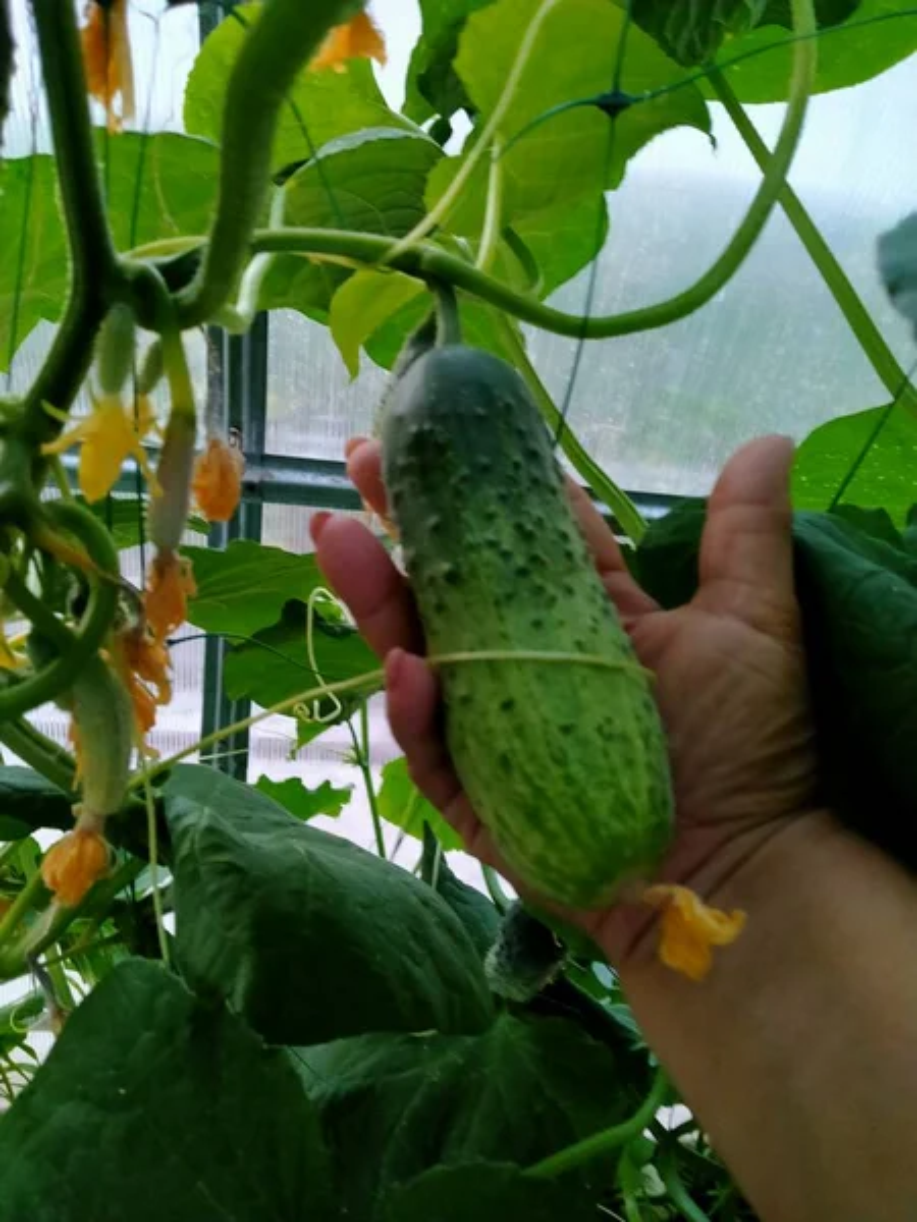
Query: Is the green leaf at (461, 1100) less than 40 centimetres away from where the picture was taken? Reply YES or NO.
Result: NO
Query: Say how far the thick stem at (606, 1137) is from the green stem at (571, 438). Spell it out.
Result: twenty-one centimetres
Query: Depth reading at the green stem at (571, 438)? Spell it out.
Result: fifty-eight centimetres
Query: Give me the range from the camera to the thick stem at (606, 1137). Spell it out.
Result: fifty-one centimetres
Query: Please determine how far apart the green leaf at (461, 1100) and the large green cucumber at (510, 601) are. Spell it out.
Result: nineteen centimetres
Query: Compute the depth of the large green cucumber at (510, 601) in camera coordinates. Spell it out.
Result: forty-two centimetres
Query: Please report the distance between the lens and the surface at (536, 546). Spell it out.
Result: forty-three centimetres
Query: Need the farther of the surface at (208, 1029) and the surface at (620, 805) from the camera.
Result: the surface at (208, 1029)
